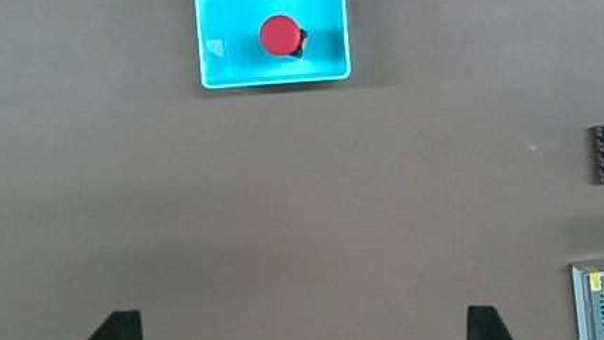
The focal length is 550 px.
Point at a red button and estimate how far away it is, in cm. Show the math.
Pixel: (279, 34)
Edge pixels: (265, 21), (294, 50)
Span in the image = √((294 − 265)² + (50 − 21)²) = 41 px
Real span ≈ 3.9 cm
Depth = focal length × real span ÷ span in the image = 550 × 3.9 ÷ 41 = 52.3 cm
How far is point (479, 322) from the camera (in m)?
0.139
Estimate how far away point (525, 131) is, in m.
0.591
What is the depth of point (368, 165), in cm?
59.8
